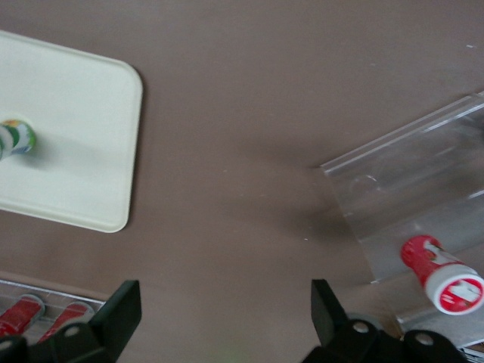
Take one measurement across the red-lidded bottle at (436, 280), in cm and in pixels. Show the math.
Actual size ≈ 5.1 cm
Opposite edges: (425, 292), (457, 259)
Size in the image = sqrt((457 - 425)^2 + (292 - 259)^2) = 46 px
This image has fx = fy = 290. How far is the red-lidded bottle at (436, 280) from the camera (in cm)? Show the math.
Depth = focal length * actual size / size in the image = 290 * 5.1 / 46 = 32.2 cm
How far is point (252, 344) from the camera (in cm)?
56.7
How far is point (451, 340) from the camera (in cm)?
35.3
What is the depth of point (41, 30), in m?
0.39
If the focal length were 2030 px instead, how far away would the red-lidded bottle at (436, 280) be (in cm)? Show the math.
Depth = focal length * actual size / size in the image = 2030 * 5.1 / 46 = 225.1 cm
